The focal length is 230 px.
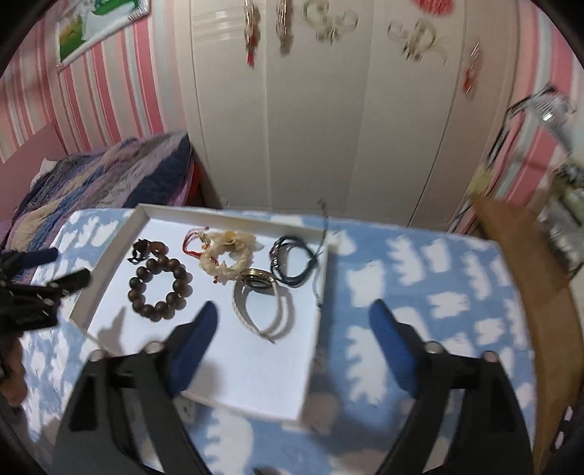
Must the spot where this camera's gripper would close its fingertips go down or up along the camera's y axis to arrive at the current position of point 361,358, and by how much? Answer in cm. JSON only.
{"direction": "down", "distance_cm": 10.2}

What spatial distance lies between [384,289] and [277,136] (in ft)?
3.471

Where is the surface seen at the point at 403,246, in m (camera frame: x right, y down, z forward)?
(0.183, 0.009, 0.344)

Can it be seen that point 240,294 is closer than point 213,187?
Yes

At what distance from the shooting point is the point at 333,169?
1222mm

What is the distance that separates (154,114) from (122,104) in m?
0.388

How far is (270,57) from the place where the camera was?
82.1 centimetres

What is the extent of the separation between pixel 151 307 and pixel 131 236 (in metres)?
0.165

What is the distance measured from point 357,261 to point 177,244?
28.5cm

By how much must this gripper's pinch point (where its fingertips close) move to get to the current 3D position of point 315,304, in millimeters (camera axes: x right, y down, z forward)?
(28, 45, 150)

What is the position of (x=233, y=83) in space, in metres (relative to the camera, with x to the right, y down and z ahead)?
(-0.307, -0.804, 0.923)

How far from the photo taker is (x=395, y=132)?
1006mm

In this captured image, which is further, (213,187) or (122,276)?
(213,187)

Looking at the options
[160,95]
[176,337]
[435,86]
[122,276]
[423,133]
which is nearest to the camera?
[176,337]

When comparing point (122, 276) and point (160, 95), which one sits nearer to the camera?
point (122, 276)

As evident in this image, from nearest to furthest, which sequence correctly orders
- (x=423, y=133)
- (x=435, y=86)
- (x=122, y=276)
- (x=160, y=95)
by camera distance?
(x=122, y=276) < (x=435, y=86) < (x=423, y=133) < (x=160, y=95)

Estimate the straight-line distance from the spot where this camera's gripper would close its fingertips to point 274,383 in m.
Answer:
0.149

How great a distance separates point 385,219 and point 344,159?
1.711ft

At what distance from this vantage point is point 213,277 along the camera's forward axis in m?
0.299

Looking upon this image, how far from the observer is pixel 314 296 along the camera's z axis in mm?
286

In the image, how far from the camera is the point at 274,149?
1172 mm

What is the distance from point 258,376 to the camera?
0.217 m

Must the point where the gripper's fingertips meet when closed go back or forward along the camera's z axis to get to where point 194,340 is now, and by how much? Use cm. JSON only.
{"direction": "back", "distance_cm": 5.1}

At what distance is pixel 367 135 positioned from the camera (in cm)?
105.0

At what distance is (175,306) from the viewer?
0.263 metres

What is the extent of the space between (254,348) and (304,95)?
1.108 metres

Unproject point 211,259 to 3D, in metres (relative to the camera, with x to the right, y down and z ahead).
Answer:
(-0.115, 0.026, 0.302)
